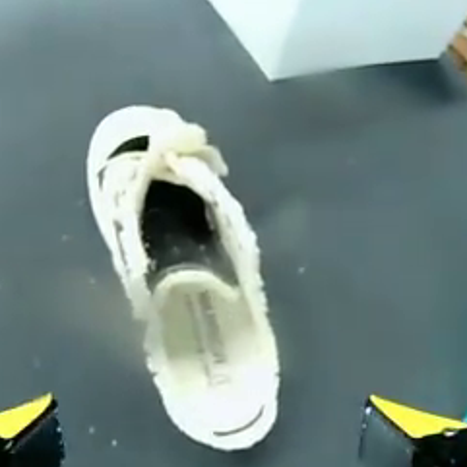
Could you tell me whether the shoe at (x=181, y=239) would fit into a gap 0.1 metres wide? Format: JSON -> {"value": true}
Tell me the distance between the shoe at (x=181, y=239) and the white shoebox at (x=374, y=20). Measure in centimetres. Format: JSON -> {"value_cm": 31.8}
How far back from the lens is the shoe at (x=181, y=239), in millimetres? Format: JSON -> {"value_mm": 249}
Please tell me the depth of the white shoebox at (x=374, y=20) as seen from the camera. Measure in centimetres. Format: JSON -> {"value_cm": 34.8}
